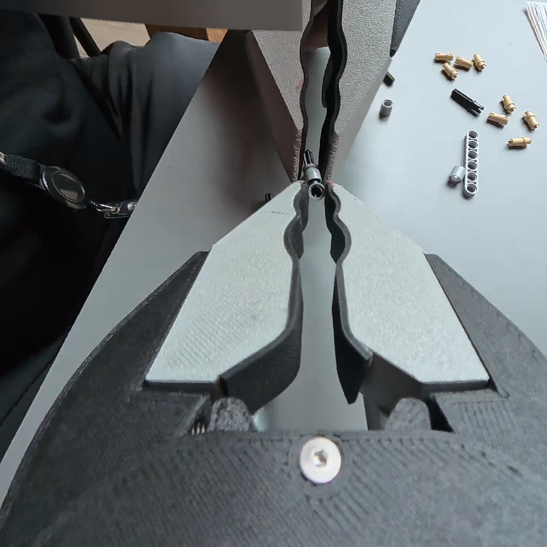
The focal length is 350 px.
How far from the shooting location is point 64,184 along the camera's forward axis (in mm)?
233

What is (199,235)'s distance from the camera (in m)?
0.192

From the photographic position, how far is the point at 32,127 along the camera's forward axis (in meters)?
0.229

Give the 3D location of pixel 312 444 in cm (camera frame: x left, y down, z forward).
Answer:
(-0.6, 2.5, 5.6)

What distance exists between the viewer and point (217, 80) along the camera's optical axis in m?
0.227

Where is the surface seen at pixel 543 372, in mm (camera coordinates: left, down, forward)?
(-51, 18, 64)

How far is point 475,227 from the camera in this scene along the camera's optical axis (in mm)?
178

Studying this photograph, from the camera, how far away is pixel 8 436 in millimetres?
276

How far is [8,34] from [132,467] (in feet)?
0.915

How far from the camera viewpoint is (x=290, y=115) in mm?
138

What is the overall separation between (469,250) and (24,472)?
0.606 ft

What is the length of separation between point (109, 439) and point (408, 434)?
4.7cm

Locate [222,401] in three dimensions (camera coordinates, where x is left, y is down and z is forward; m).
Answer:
(0.008, 0.021, 0.066)

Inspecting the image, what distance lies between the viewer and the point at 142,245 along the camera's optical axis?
19.3 centimetres

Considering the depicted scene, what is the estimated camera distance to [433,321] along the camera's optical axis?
7.4cm
